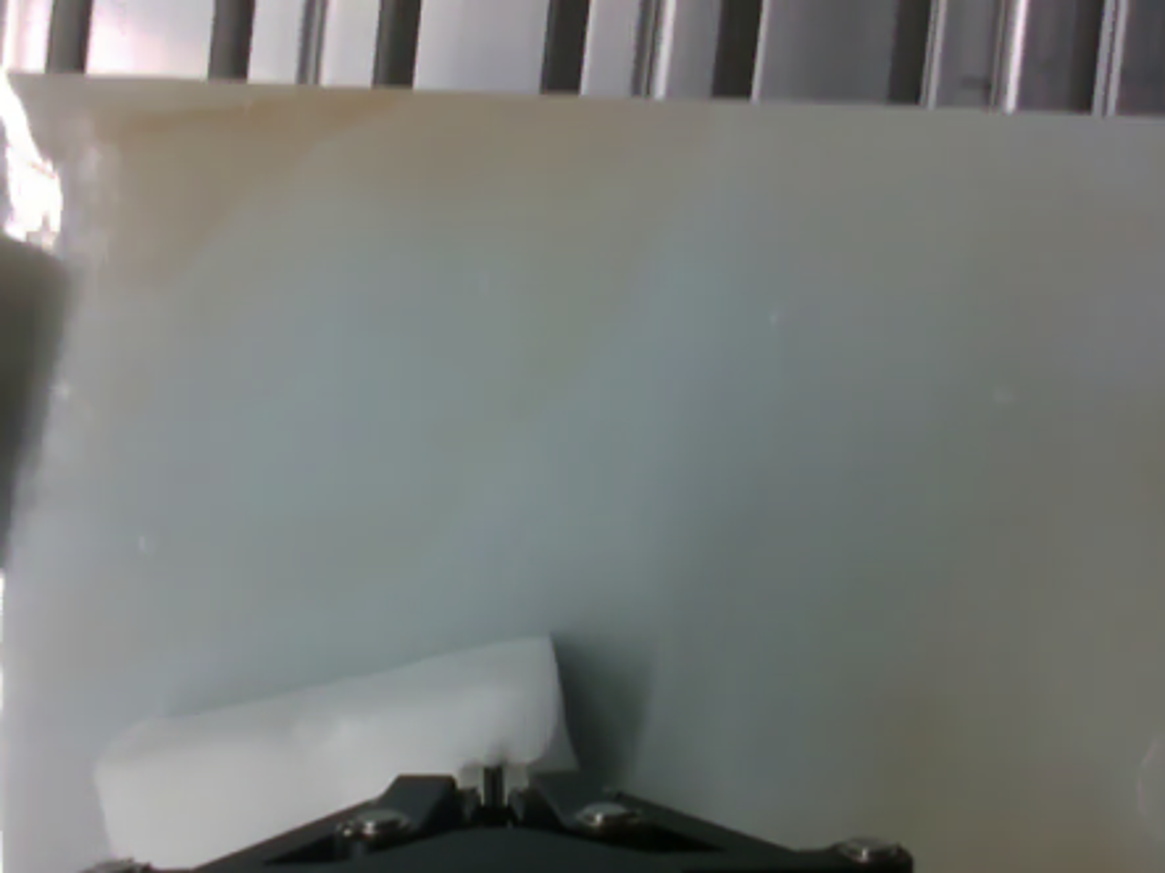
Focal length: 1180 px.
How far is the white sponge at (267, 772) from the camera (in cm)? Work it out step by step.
True size: about 10.8 cm
Edges: (102, 810), (559, 707)
Size in pixels = sqrt((559 - 102)^2 + (810 - 707)^2) = 468 px
Depth = focal length * true size / size in pixels = 1180 * 10.8 / 468 = 27.2 cm
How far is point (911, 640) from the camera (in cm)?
27.2
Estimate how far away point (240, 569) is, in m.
0.284
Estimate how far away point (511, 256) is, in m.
0.279
